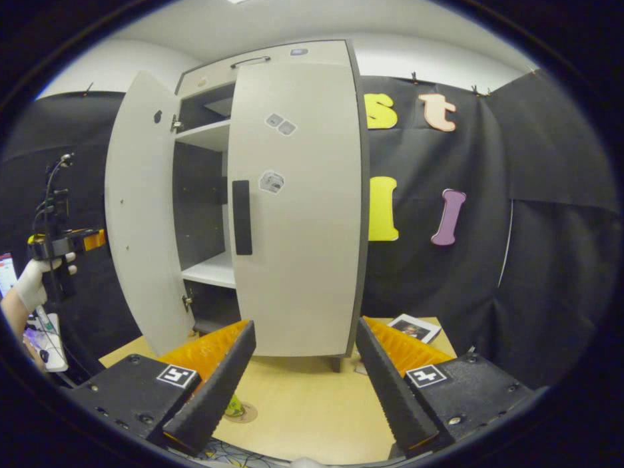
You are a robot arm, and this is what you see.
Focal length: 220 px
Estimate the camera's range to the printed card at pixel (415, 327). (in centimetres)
That's 56.8 centimetres.
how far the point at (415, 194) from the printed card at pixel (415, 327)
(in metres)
Looks like 0.604 metres.
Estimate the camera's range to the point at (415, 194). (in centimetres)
I'd estimate 82.8 centimetres.
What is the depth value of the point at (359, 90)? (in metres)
Roughly 0.344 metres from the viewpoint.
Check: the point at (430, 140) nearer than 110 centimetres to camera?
Yes
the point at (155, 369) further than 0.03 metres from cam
Yes
